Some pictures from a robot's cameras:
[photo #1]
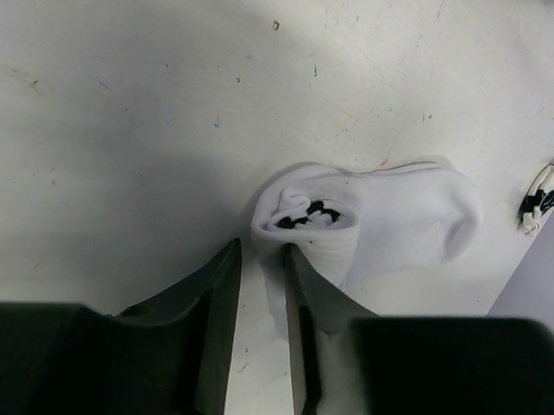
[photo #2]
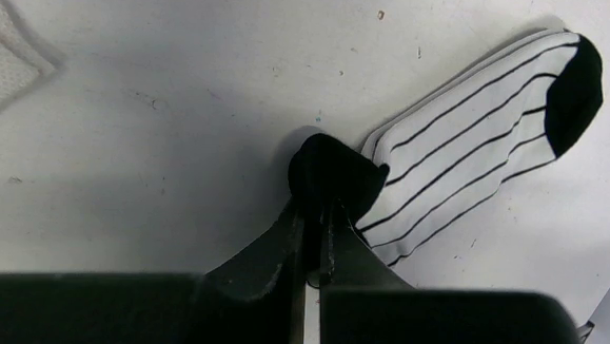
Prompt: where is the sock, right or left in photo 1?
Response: right

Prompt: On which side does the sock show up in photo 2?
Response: right

